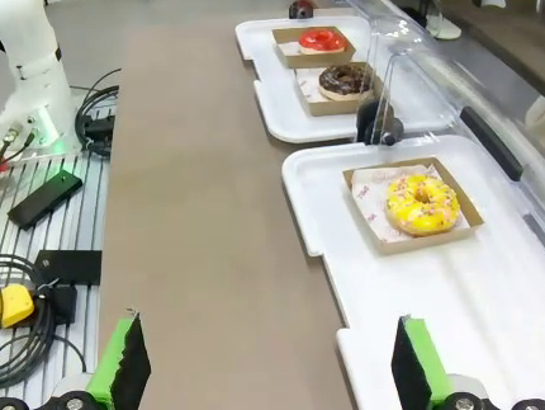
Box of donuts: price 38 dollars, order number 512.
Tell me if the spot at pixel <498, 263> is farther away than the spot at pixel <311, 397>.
Yes
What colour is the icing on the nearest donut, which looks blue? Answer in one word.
Yellow
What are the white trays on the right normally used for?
Carrying or serving food
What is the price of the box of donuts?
38 dollars
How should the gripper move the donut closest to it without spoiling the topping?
Lift it gently by its cardboard box, keeping it level and not touching the icing.
